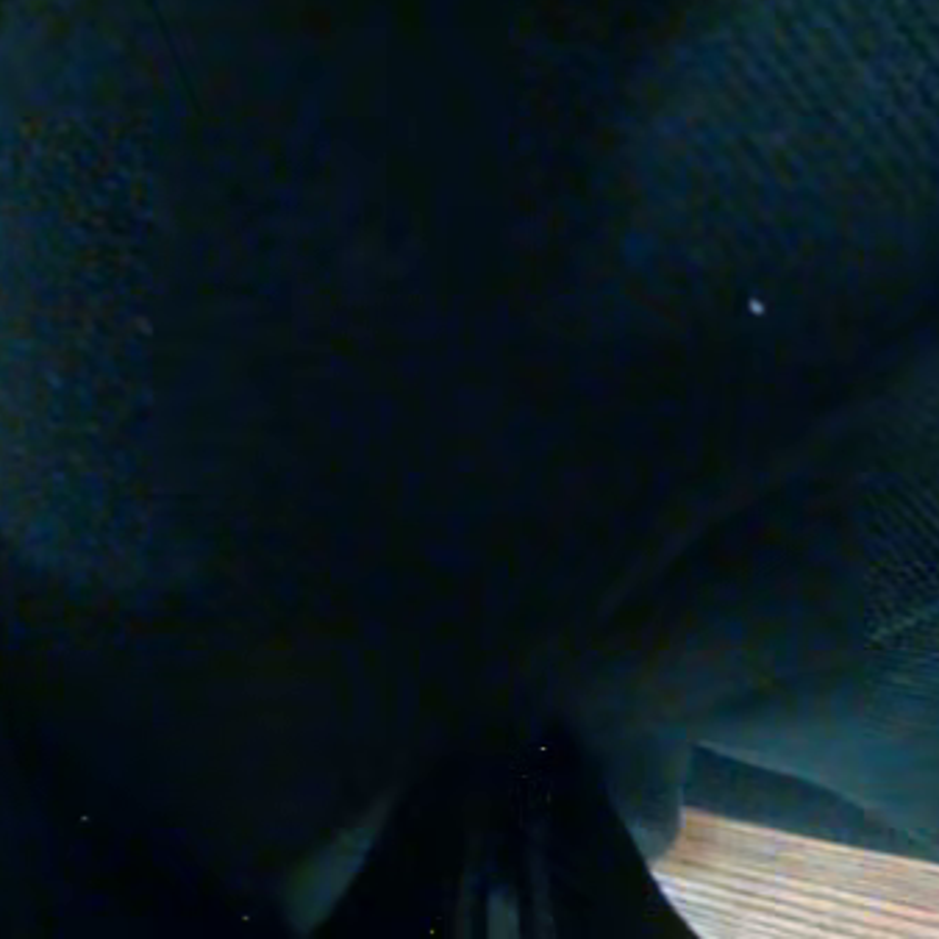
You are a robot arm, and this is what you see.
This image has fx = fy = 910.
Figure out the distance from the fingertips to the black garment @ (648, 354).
I estimate 4.9 cm.
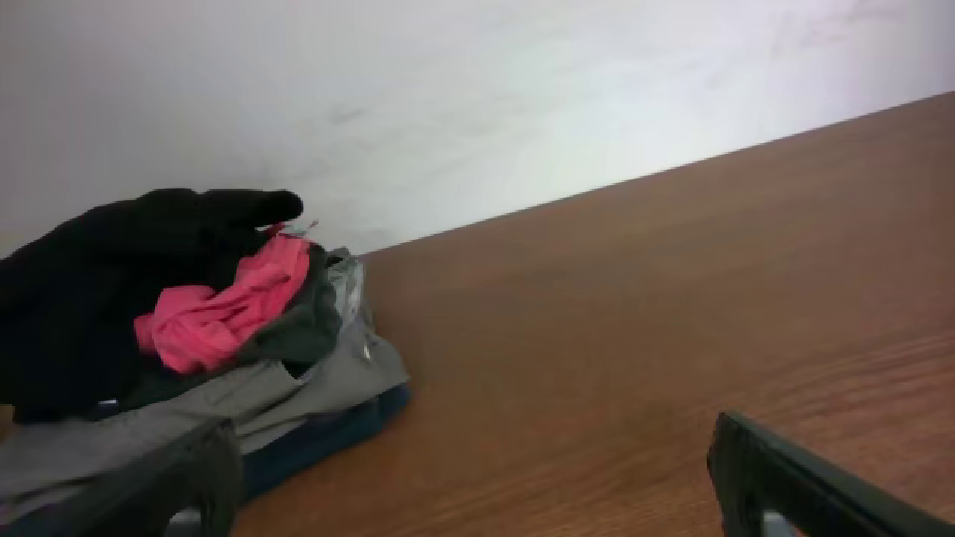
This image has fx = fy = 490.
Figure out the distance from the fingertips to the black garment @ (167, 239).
I estimate 33.8 cm.
